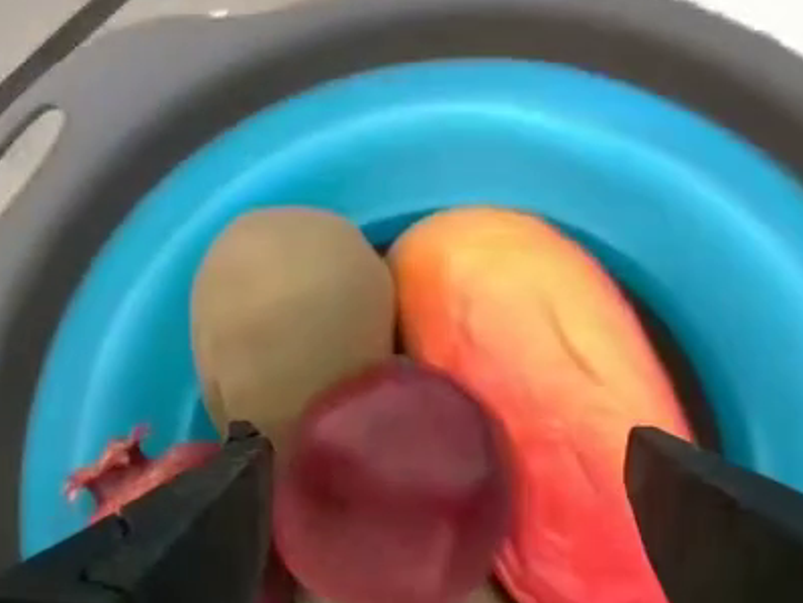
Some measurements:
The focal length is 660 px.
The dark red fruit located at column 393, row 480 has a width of 4.5 centimetres.
